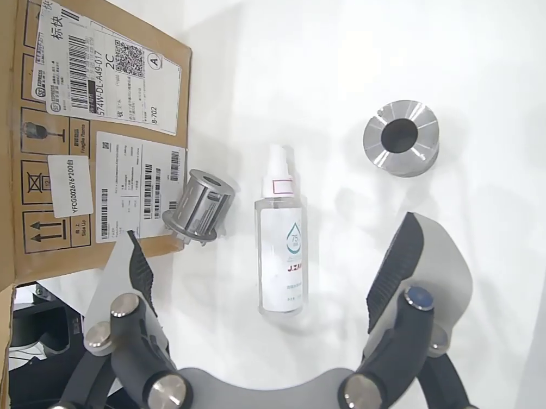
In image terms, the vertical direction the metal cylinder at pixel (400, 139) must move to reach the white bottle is down.
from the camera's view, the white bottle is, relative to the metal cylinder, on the left.
